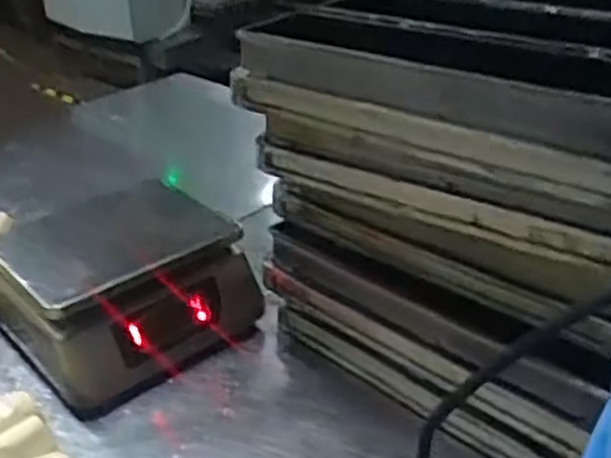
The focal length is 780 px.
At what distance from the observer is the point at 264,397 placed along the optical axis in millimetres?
769

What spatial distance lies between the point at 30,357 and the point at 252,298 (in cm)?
24.3

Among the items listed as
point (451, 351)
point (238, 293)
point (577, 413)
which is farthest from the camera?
point (238, 293)

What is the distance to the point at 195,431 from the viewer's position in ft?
2.364

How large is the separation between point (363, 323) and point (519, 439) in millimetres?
175

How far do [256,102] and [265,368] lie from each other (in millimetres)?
276

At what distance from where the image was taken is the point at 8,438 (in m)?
0.646

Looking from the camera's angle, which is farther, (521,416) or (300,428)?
(300,428)

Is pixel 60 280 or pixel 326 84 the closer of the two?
pixel 326 84

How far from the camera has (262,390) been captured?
0.777 metres

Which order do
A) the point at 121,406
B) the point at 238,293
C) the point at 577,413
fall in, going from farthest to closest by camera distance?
the point at 238,293
the point at 121,406
the point at 577,413

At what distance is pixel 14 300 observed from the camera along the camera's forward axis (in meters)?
0.791

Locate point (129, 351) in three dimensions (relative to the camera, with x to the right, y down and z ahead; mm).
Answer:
(-173, 120, 758)

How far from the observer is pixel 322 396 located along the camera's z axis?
2.528 ft

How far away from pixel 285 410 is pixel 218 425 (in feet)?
0.219

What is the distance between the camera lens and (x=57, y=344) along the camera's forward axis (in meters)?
0.732

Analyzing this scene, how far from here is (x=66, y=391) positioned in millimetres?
745

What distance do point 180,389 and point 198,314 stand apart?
8.8 cm

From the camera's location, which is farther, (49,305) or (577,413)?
(49,305)

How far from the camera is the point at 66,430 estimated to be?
0.733 metres

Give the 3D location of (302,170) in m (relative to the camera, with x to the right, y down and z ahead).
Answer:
(-0.003, -0.062, 0.820)

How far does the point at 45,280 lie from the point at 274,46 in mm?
323

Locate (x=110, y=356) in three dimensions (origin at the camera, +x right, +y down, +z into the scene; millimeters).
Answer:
(-189, 124, 749)
